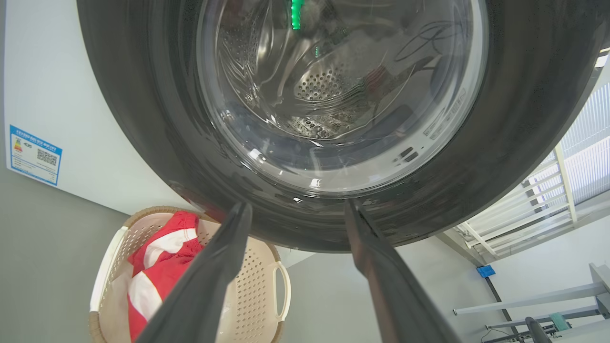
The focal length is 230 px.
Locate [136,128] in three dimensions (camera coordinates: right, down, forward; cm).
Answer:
(-18.3, -4.0, 24.8)

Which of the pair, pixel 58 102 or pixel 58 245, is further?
pixel 58 245

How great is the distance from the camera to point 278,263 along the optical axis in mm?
456

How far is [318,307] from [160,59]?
2.162 feet

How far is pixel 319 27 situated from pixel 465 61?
0.521 ft

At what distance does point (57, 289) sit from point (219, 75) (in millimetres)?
391

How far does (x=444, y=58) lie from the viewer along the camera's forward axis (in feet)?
0.81

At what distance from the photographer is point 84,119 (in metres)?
0.27

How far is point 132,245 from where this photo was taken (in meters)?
0.33

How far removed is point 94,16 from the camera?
175mm

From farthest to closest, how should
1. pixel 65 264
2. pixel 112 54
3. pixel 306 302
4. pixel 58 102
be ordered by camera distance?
pixel 306 302 → pixel 65 264 → pixel 58 102 → pixel 112 54

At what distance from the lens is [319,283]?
68.2 centimetres

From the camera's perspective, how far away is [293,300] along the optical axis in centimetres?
58.6

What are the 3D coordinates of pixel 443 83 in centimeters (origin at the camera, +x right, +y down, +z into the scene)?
(15.8, -9.4, 26.2)

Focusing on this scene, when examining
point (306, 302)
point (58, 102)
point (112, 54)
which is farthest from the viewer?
point (306, 302)

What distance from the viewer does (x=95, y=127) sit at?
0.28 metres

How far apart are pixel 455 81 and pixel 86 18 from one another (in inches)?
13.90

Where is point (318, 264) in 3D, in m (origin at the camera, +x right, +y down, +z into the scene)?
(0.043, 0.307, 0.723)

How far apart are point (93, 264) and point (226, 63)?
1.282 feet

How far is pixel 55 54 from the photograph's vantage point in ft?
0.71

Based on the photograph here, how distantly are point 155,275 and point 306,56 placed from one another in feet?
1.13

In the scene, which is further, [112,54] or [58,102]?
[58,102]

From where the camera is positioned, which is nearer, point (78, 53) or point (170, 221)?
point (78, 53)
